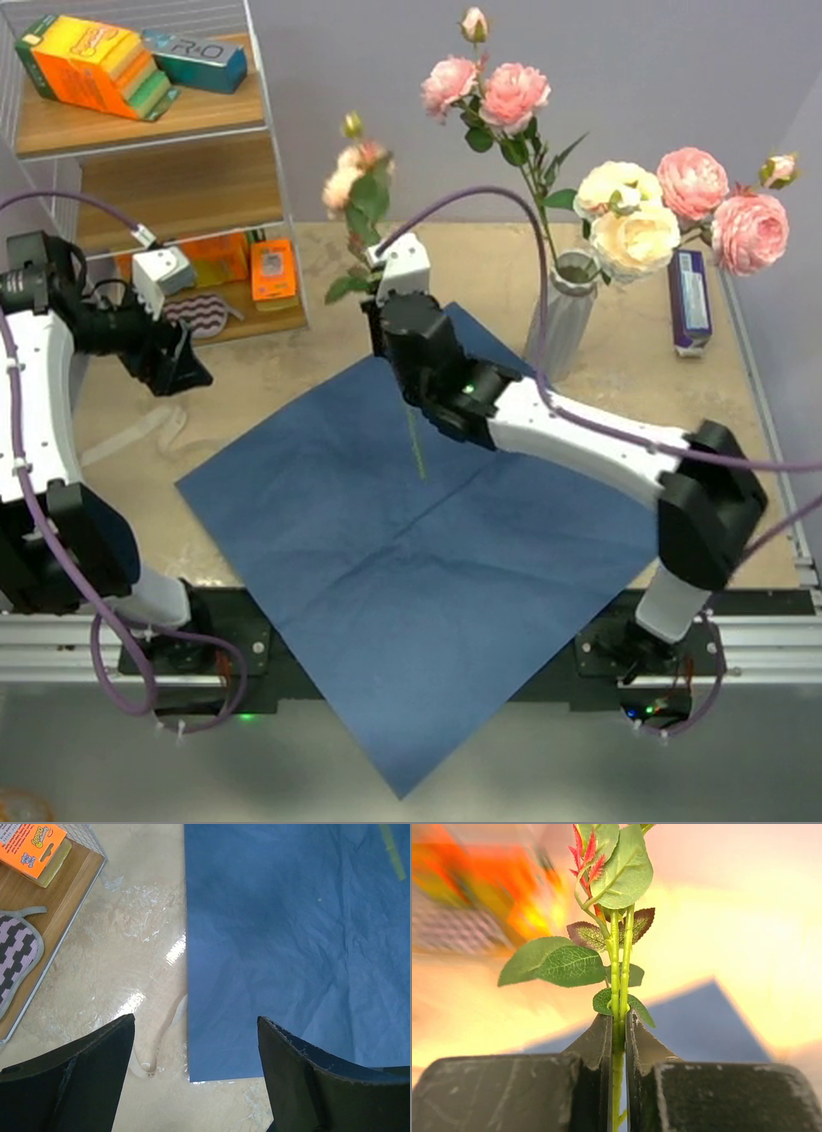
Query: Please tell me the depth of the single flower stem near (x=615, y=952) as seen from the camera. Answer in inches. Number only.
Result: 5.1
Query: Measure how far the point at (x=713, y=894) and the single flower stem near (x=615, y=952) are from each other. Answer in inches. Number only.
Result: 18.6
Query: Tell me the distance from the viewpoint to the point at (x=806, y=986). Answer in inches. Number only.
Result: 17.2
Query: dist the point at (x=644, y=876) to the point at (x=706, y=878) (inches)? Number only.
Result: 17.3
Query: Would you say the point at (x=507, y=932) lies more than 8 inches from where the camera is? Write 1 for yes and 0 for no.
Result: 1
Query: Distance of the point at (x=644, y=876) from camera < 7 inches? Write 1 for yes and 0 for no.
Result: 1
